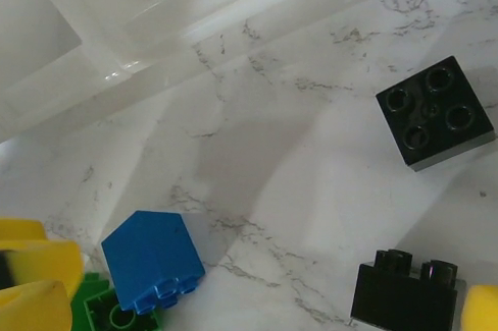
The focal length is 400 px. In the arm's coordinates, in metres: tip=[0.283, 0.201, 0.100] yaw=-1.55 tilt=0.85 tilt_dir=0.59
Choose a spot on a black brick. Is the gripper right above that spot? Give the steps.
Black brick: pixel (407, 302)
Going straight down, the gripper lands at: (352, 288)
Error right in the picture ~ 0.018 m
Error up in the picture ~ -0.003 m
Picture right, in the arm's axes = (cos(yaw), sin(yaw)) = (cos(-1.55), sin(-1.55)) = (0.021, -1.000)
Picture up, in the arm's axes = (-sin(yaw), cos(yaw)) = (1.000, 0.021)
Move = error right * picture right + error up * picture up = 0.018 * (0.021, -1.000) + (-0.003) * (1.000, 0.021) = (-0.003, -0.018) m
Target = tip + move = (0.283, 0.201) + (-0.003, -0.018) = (0.280, 0.183) m
Length of the move = sqrt((-0.003)**2 + (-0.018)**2) = 0.018 m
Lined up (within 0.02 m)? 0.018 < 0.02, so yes
